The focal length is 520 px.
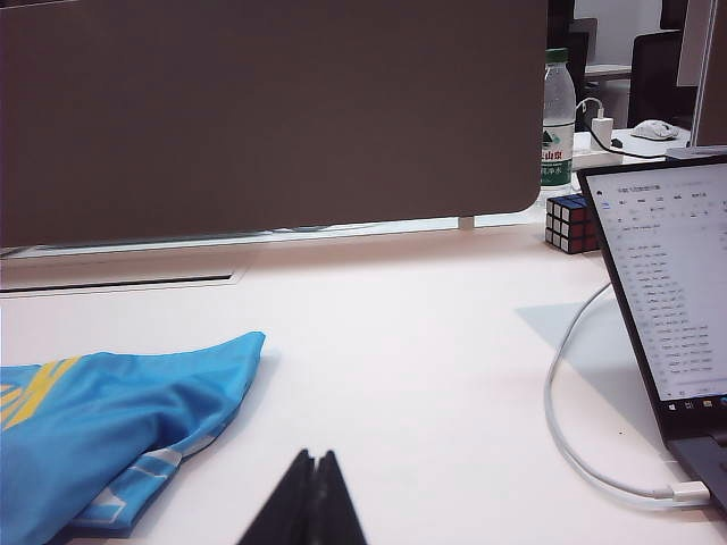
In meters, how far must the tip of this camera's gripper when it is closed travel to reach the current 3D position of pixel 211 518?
0.257

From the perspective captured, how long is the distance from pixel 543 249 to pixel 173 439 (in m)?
0.498

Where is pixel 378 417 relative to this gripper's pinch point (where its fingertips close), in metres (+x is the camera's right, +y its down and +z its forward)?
(0.015, 0.072, 0.289)

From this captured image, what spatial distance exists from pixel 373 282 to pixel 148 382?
27.3 centimetres

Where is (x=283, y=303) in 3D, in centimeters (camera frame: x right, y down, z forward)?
(-9.7, 3.7, 57.6)

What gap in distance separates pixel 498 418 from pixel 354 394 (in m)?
0.112

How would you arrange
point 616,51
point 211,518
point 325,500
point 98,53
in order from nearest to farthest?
point 325,500
point 211,518
point 98,53
point 616,51

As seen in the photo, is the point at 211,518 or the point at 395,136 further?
the point at 395,136

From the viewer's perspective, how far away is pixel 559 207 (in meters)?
0.655

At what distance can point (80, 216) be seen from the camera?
756 millimetres

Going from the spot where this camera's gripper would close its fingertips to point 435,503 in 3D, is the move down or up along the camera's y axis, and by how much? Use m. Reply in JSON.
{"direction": "down", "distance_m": 0.101}

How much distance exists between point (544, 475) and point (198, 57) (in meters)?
0.611

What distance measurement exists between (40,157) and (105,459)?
565 mm

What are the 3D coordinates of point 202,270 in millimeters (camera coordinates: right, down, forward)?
(-223, 0, 691)

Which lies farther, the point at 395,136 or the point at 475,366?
the point at 395,136

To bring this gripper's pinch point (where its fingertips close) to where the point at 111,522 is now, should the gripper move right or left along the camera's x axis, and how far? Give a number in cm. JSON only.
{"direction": "left", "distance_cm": 13.9}

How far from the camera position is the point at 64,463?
11.93 inches

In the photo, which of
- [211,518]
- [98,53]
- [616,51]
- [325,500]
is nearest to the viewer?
[325,500]

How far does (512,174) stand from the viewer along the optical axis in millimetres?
722

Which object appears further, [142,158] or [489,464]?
[142,158]

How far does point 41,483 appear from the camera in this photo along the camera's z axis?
0.290 meters

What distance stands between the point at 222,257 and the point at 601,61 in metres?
2.917

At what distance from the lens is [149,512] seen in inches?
12.58

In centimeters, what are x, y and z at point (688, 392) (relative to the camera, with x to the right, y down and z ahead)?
(20.1, 7.7, 32.7)

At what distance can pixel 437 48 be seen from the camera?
651 millimetres

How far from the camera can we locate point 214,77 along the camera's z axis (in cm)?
66.5

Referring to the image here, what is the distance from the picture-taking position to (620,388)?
15.51 inches
